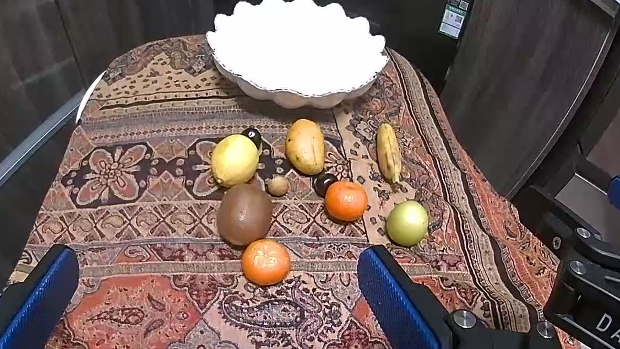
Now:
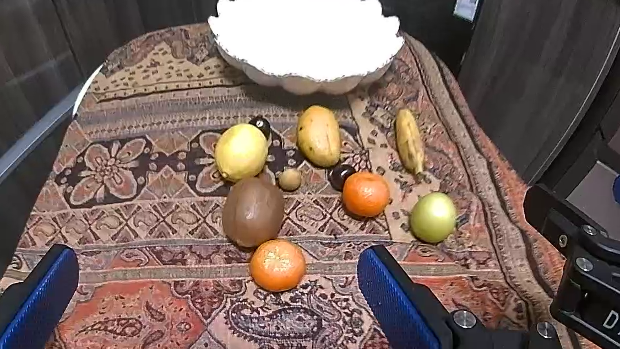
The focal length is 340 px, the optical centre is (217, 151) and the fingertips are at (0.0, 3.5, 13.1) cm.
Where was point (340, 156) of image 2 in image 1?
[323, 166]
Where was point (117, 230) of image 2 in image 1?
[121, 228]
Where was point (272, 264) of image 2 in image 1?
[261, 261]
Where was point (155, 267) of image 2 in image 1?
[155, 262]
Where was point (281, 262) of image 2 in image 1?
[268, 259]
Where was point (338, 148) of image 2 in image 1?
[323, 158]
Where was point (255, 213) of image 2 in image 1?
[246, 215]
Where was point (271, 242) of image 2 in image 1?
[260, 241]
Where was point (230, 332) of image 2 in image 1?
[223, 320]
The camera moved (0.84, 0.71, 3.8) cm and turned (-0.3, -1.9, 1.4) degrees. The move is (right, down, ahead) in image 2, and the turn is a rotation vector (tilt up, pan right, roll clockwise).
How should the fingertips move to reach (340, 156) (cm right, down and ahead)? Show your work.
Same point in image 1: (323, 166)
Lens distortion: small
With the camera's turn undone = (323, 166) rotated by (0.3, 1.9, -1.4) degrees = (336, 162)
Disparity in y = 162 - 156 = 6 px, too small to triangulate
Estimated depth: about 35.7 cm
Right of the camera: about 13.5 cm
Down from the camera: about 0.6 cm
Offset = (right, down, depth) - fingertips = (13.5, 0.6, 35.7) - (0.0, 3.5, 13.1) = (13.5, -2.9, 22.6) cm
Between the fingers? no
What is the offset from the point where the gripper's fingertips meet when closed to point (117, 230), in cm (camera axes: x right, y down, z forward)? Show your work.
Same point in image 1: (121, 228)
Lens distortion: small
With the camera's turn undone = (121, 228) rotated by (0.3, 1.9, -1.4) degrees = (135, 228)
Disparity in x = 135 - 117 = 18 px
Pixels from centre = 135 - 217 = -82 px
Depth = (focal length * move right - pixels from centre * move ahead) / disparity = (340 * 0.84 - (-82) * 3.8) / 18 = (285.6 - (-311.6)) / 18 = 597.2 / 18 = 33.2 cm
Right of the camera: about -10.3 cm
Down from the camera: about 8.1 cm
Offset = (right, down, depth) - fingertips = (-10.3, 8.1, 33.2) - (0.0, 3.5, 13.1) = (-10.3, 4.6, 20.1) cm
Between the fingers? no
